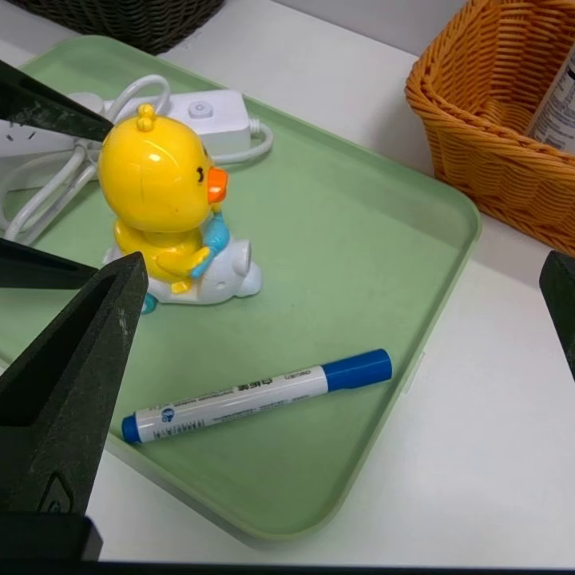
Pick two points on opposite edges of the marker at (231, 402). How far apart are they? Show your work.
Physical size ≈ 14.4 cm
Endpoints: (122, 431), (390, 362)
Size in the image = √((390 - 122)² + (431 - 362)²) = 277 px
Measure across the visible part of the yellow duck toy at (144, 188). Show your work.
Physical size ≈ 5.3 cm
Endpoints: (99, 161), (203, 223)
Size in the image = √((203 - 99)² + (223 - 161)²) = 121 px
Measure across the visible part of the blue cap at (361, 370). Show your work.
Physical size ≈ 3.7 cm
Endpoints: (327, 380), (390, 362)
Size in the image = √((390 - 327)² + (380 - 362)²) = 66 px
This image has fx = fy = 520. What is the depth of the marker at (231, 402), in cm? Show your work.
Distance = focal length × physical size / size in the image = 520 × 14.4 / 277 = 27.0 cm
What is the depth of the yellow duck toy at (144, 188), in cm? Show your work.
Distance = focal length × physical size / size in the image = 520 × 5.3 / 121 = 22.8 cm
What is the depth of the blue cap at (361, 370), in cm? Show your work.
Distance = focal length × physical size / size in the image = 520 × 3.7 / 66 = 29.2 cm
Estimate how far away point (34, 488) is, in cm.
6.7
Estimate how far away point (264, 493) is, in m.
0.257
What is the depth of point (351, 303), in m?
0.324
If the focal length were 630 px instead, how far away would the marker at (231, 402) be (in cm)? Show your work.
Distance = focal length × physical size / size in the image = 630 × 14.4 / 277 = 32.8 cm
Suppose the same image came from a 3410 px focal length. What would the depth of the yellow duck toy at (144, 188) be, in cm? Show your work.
Distance = focal length × physical size / size in the image = 3410 × 5.3 / 121 = 149.4 cm
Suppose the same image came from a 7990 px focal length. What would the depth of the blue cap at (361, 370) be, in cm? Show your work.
Distance = focal length × physical size / size in the image = 7990 × 3.7 / 66 = 447.9 cm
